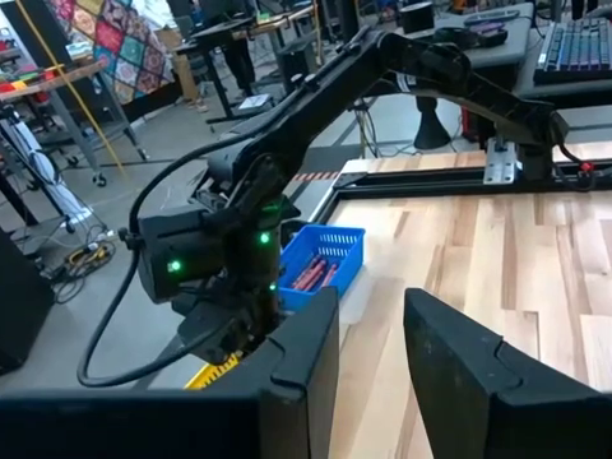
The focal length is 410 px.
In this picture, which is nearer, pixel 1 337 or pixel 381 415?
pixel 381 415

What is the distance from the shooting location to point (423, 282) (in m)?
0.578

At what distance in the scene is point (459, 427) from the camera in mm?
69

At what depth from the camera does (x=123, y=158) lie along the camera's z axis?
4658 mm

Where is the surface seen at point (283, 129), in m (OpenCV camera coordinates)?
(-0.019, -0.090, 0.374)

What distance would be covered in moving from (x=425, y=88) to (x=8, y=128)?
135.72 inches

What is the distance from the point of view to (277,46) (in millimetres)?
4820

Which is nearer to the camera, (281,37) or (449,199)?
(449,199)

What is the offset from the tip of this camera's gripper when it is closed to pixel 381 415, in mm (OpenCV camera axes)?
(63, 178, 324)

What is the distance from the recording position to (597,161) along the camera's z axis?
2.194 feet

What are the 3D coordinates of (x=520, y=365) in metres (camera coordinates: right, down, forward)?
(0.034, 0.022, 0.063)

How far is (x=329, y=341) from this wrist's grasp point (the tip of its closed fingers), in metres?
0.033

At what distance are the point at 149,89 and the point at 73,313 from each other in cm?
414.5

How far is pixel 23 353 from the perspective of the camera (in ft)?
7.189

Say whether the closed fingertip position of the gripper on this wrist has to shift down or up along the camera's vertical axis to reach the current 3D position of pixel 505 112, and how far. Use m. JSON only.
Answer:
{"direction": "up", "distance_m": 0.186}

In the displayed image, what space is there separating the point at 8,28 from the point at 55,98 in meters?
0.713

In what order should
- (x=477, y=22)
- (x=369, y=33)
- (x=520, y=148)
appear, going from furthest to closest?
(x=477, y=22)
(x=520, y=148)
(x=369, y=33)

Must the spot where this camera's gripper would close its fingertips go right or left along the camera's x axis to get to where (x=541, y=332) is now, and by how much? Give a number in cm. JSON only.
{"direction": "right", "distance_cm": 25.4}

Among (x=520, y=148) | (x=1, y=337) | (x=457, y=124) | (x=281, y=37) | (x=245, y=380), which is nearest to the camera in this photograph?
(x=245, y=380)

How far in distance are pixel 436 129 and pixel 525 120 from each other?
236.8 centimetres

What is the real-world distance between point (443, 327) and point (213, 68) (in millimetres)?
4736

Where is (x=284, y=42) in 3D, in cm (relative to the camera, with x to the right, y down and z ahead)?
(-24.6, -226.8, 505.0)

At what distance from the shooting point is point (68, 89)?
4256mm

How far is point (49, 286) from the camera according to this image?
2.622m

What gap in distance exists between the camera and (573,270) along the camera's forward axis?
1.685 ft

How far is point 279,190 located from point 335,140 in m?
3.181

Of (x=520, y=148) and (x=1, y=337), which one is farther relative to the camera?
(x=1, y=337)
